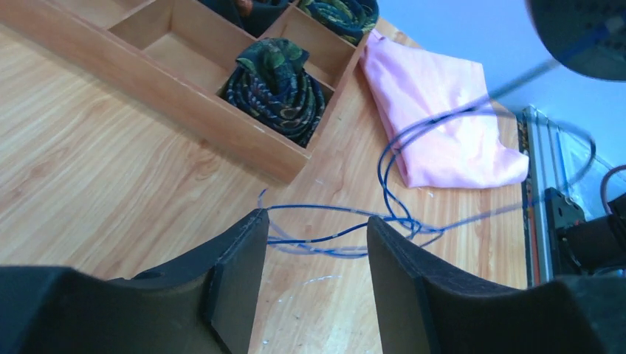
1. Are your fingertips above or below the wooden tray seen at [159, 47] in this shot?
below
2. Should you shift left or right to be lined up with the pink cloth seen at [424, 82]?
right
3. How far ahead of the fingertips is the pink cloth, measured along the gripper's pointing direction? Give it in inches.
11.1 inches
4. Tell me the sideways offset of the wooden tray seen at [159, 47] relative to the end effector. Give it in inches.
left 5.9 inches
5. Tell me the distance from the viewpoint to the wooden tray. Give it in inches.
11.5 inches
